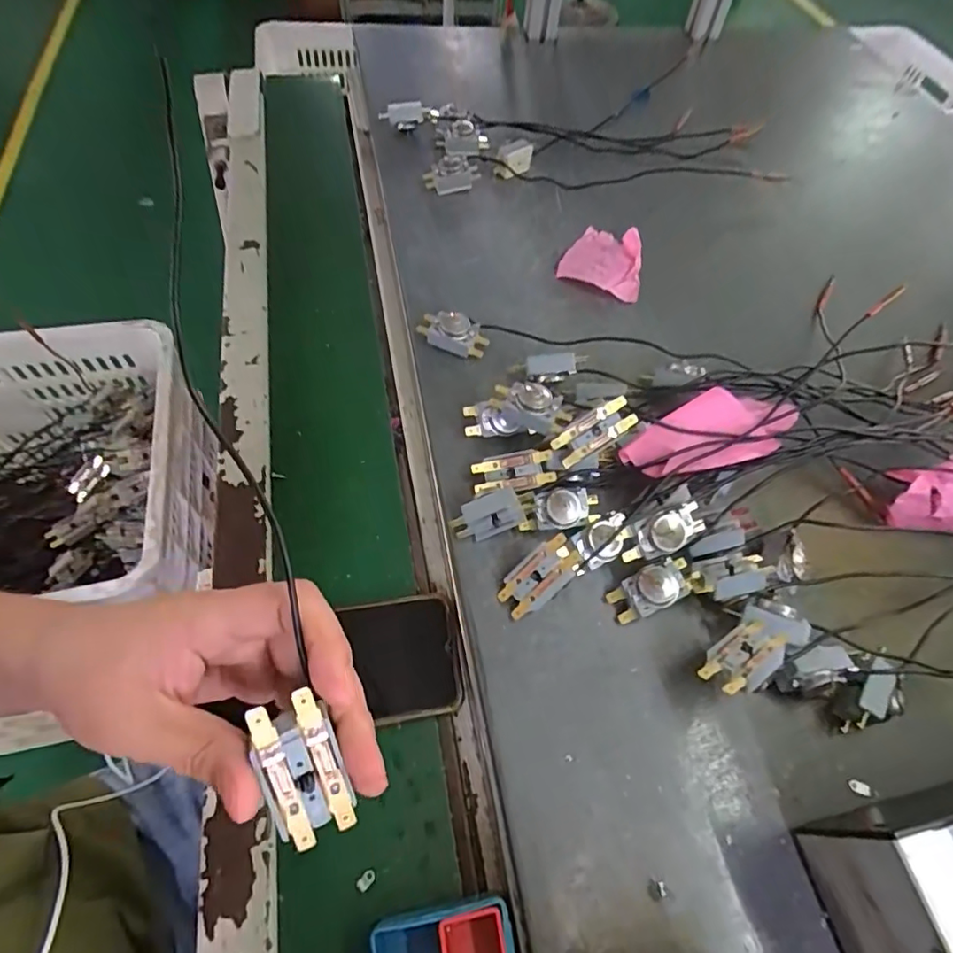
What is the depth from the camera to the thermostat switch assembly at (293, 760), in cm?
19.2
